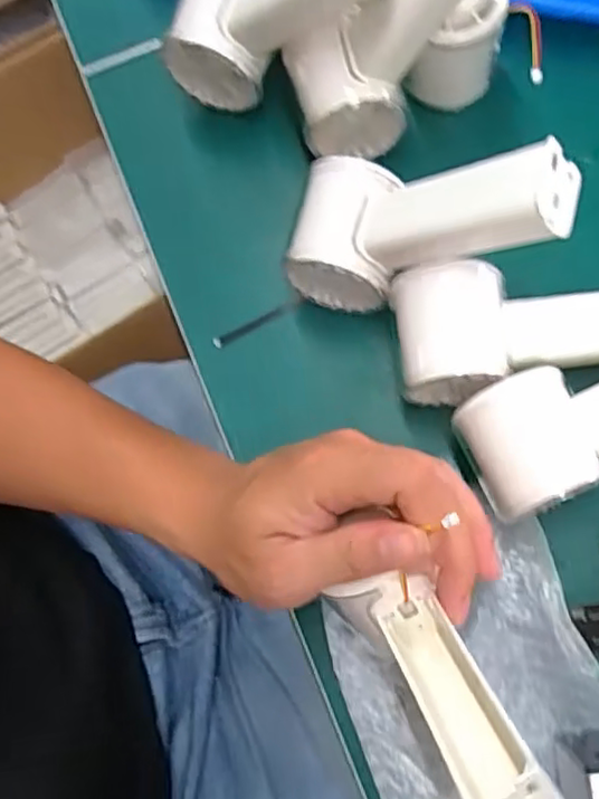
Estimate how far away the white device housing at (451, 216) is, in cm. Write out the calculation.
Edge pixels: (290, 239), (577, 214)
Physical span ≈ 13.6 cm
Span in the image = √((577 - 290)² + (239 - 214)²) = 288 px
Focal length ≈ 710 px
Depth = focal length · physical span / span in the image = 710 · 13.6 / 288 = 33.5 cm
